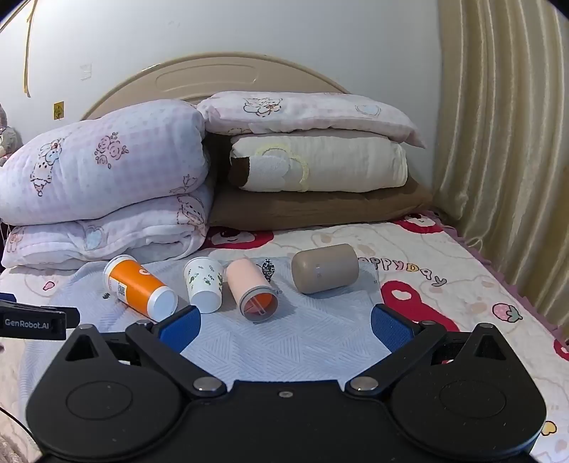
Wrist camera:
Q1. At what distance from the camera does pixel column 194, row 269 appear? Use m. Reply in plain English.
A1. Pixel column 194, row 269 sits 0.431 m from the camera.

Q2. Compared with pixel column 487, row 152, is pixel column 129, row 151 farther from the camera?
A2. no

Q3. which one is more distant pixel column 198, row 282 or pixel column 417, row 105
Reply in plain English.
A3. In terms of distance to the camera, between pixel column 198, row 282 and pixel column 417, row 105 the larger belongs to pixel column 417, row 105.

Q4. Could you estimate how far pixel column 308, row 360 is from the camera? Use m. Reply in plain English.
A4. The camera sees pixel column 308, row 360 at a depth of 0.342 m.

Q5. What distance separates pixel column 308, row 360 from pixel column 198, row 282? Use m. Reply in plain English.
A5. The direct distance between pixel column 308, row 360 and pixel column 198, row 282 works out to 0.208 m.

